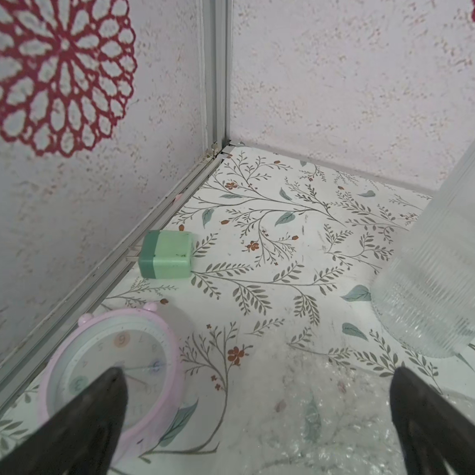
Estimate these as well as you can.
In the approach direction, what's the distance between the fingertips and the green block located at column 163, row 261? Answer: Approx. 0.144 m.
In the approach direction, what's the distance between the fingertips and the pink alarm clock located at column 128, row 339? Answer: Approx. 0.081 m.
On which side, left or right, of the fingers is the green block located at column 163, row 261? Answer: Hmm, left.
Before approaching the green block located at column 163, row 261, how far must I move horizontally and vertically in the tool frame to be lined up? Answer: To center the green block located at column 163, row 261 on the tool axis, the gripper moves 0.087 m to the left and 0.051 m down.
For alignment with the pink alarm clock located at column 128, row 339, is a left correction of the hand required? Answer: Yes
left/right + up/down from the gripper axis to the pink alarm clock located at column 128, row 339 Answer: Go 0.096 m to the left and 0.071 m down.
